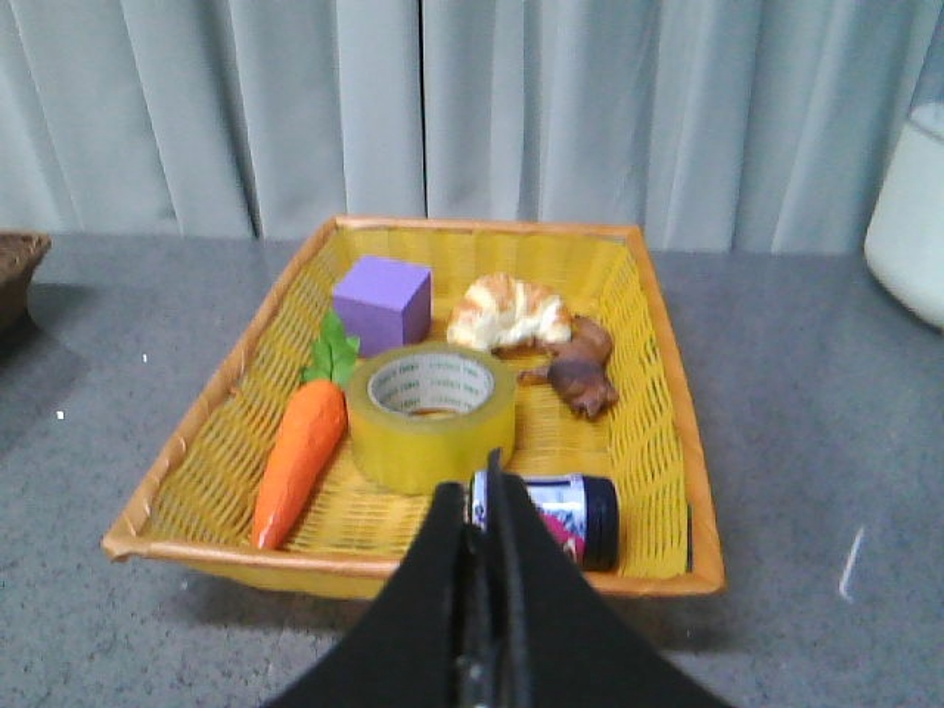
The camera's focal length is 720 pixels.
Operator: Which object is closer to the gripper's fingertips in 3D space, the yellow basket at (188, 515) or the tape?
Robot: yellow basket
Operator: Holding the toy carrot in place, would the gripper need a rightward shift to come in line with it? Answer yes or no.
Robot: no
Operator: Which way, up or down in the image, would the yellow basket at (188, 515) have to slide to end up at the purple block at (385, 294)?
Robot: up
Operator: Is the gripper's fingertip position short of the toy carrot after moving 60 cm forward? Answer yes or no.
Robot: no
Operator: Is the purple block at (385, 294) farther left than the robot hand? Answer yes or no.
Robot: yes
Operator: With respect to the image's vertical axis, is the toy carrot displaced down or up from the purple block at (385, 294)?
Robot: down
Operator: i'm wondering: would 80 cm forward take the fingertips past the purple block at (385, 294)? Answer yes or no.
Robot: yes
